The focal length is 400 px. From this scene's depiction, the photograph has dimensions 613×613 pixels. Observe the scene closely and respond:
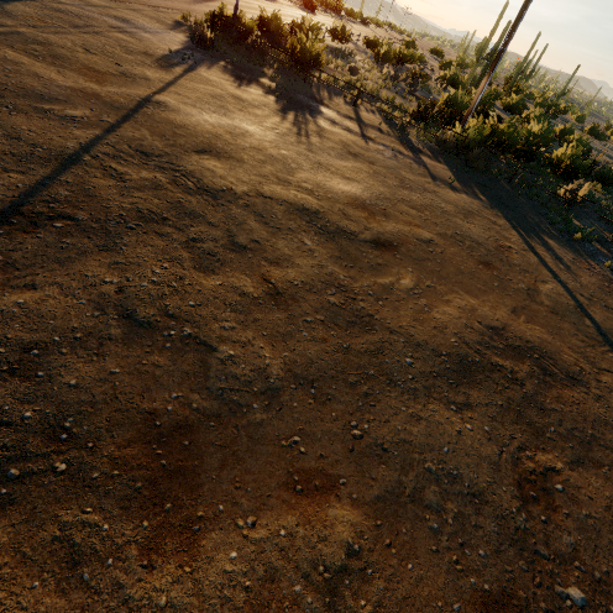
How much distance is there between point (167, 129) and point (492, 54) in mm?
44509

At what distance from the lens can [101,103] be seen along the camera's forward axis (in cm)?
857

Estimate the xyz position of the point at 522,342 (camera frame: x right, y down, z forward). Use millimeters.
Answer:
(3788, 647, 6838)

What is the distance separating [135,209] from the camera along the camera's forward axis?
6.13m

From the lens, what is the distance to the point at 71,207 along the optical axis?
5696 millimetres

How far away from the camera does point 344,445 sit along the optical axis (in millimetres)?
4201

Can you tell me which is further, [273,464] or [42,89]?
[42,89]

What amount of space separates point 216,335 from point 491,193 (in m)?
13.0

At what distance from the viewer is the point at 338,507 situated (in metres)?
3.65

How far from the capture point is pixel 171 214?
20.9 ft

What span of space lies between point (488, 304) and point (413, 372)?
3156mm

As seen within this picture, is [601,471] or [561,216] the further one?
[561,216]

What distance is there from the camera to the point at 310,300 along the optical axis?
5865 mm

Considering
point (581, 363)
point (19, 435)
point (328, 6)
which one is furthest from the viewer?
point (328, 6)

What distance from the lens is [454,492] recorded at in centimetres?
415

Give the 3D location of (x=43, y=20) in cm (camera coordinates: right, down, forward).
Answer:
(-748, -816, 1161)

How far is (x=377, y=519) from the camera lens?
146 inches

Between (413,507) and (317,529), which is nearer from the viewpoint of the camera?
(317,529)

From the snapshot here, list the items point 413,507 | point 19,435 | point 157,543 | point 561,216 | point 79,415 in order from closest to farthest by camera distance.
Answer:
1. point 157,543
2. point 19,435
3. point 79,415
4. point 413,507
5. point 561,216

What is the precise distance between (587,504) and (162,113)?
1052 cm

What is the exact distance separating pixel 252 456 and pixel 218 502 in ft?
1.75

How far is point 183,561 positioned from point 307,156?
9421 mm

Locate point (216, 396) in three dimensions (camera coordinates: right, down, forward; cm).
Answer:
(-93, 95, 416)
